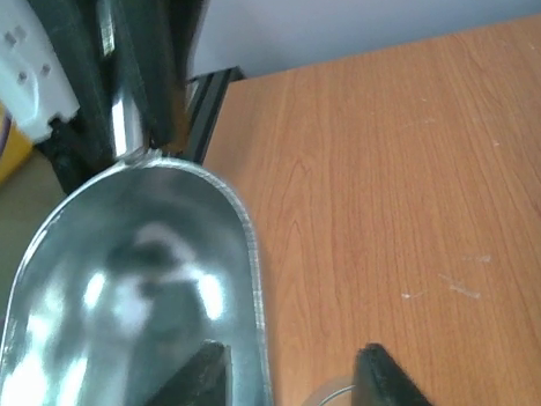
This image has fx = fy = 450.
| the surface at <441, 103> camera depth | 0.460m |
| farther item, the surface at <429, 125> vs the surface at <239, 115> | The surface at <239, 115> |
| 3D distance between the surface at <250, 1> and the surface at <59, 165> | 0.366m |
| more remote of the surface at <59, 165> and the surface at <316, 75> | The surface at <316, 75> |
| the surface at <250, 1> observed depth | 0.614m |
